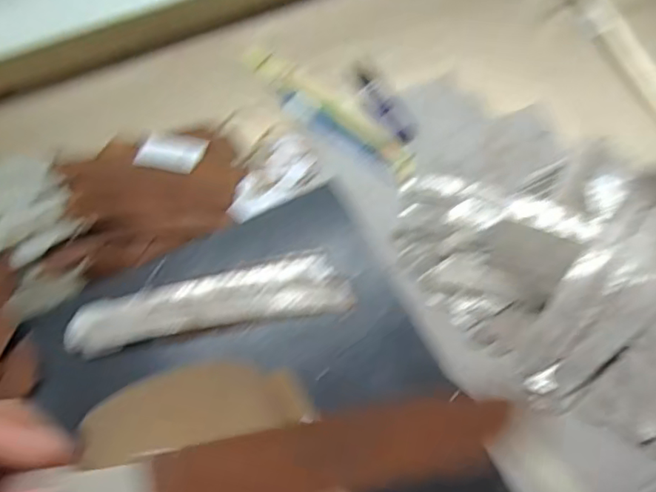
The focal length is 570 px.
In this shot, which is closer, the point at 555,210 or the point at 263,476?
the point at 263,476

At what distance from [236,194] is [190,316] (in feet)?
0.392

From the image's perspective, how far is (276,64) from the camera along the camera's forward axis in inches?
21.70

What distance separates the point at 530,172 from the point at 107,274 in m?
0.366

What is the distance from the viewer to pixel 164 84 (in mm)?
540

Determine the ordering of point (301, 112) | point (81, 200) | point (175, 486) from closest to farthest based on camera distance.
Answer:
point (175, 486)
point (81, 200)
point (301, 112)

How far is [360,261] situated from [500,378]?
0.461ft

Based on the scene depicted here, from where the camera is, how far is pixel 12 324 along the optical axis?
43.5 cm

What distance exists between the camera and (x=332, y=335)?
0.438 meters

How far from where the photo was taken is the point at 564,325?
42.0cm

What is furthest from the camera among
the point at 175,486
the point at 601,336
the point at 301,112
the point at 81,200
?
the point at 301,112

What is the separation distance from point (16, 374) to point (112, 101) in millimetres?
252

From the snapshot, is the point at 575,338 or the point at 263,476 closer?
the point at 263,476

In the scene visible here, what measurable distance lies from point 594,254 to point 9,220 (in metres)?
0.453

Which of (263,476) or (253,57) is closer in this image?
(263,476)

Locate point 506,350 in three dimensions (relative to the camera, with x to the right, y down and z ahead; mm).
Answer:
(140, 82, 447)

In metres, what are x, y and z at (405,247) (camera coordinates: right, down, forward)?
(0.064, 0.001, 0.473)

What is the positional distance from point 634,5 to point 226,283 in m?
0.488

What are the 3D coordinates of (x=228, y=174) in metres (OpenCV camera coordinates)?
(-0.088, -0.063, 0.505)

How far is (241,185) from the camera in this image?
1.630ft

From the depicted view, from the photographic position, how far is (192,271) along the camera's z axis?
1.468 ft

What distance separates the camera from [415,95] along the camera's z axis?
20.69 inches

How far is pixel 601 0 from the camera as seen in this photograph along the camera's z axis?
558 millimetres
